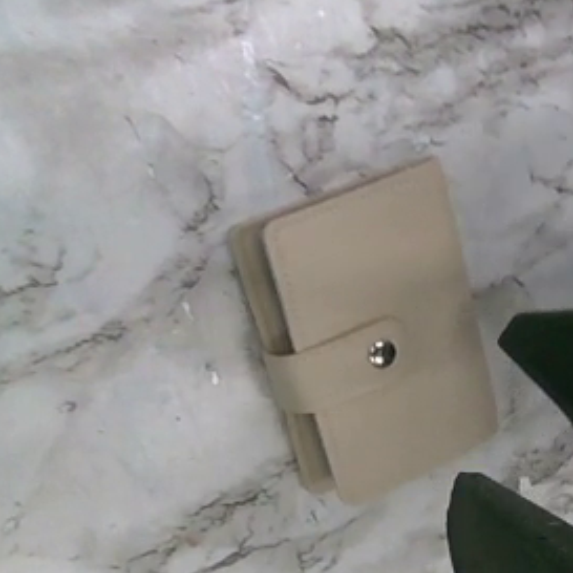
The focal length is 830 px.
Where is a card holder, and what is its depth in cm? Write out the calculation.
Location: (353, 280)
Endpoints: (331, 193), (413, 478)
Size in pixels = sqrt((413 - 331)^2 + (478 - 193)^2) = 297 px
Physical size: about 10.7 cm
Distance = focal length * physical size / size in pixels = 830 * 10.7 / 297 = 29.9 cm
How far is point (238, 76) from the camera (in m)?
0.264
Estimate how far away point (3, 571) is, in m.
0.277
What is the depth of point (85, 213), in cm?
25.8
